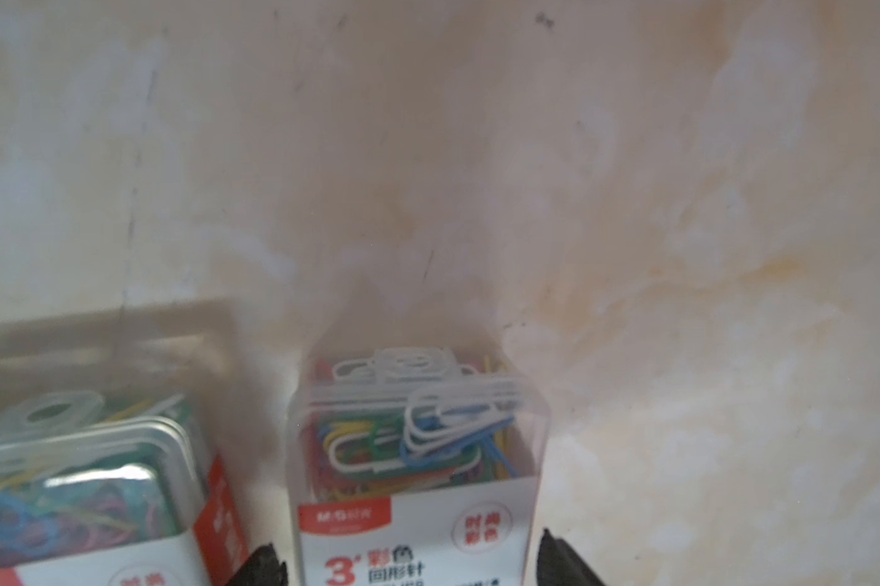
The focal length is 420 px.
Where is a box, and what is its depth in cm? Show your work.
Pixel: (417, 427)
Edges: (294, 514), (537, 493)
Span in pixels = √((537 - 294)² + (514 - 493)²) = 244 px
Actual span ≈ 4.8 cm
Depth = focal length × actual span / span in pixels = 420 × 4.8 / 244 = 8.3 cm
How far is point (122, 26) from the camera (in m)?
0.071
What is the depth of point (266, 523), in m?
0.113
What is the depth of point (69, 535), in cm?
7.8
